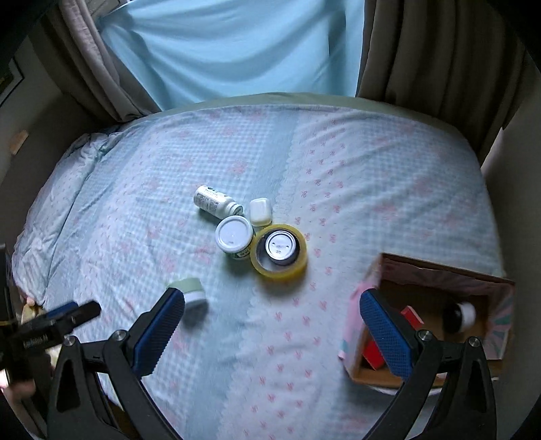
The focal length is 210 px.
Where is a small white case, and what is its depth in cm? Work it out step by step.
Location: (260, 212)
Edges: (248, 213), (271, 211)
Size in pixels = sqrt((271 - 248)**2 + (213 - 211)**2) = 23 px
Real size ~ 4.5 cm
Distance from the camera = focal length * real size / size in pixels = 210 * 4.5 / 23 = 41.1 cm
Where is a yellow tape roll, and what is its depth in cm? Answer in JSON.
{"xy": [301, 253], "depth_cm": 33.3}
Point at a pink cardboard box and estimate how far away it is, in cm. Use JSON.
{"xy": [436, 315], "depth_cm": 26.0}
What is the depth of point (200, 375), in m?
0.30
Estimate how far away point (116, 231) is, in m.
0.49
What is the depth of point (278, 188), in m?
0.44
